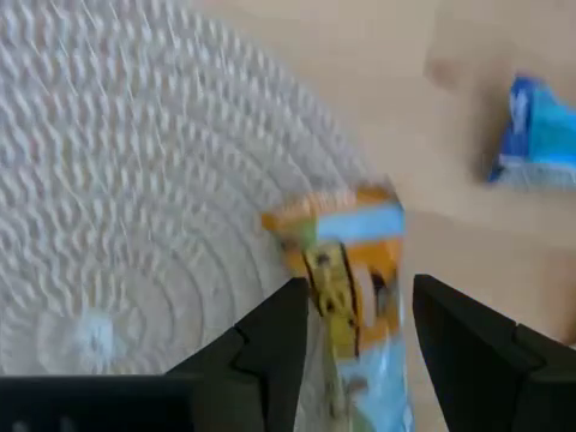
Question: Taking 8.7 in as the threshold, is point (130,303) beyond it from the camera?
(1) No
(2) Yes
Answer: (1)

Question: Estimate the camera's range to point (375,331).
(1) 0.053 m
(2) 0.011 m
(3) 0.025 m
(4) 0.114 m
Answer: (4)

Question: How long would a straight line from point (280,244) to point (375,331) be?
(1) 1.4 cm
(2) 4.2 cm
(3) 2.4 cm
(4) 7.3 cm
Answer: (2)

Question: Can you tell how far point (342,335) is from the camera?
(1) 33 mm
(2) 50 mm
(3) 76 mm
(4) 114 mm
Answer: (4)

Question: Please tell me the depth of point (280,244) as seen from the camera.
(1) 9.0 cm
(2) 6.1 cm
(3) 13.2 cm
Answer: (3)

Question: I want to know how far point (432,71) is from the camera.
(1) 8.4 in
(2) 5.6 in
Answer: (2)

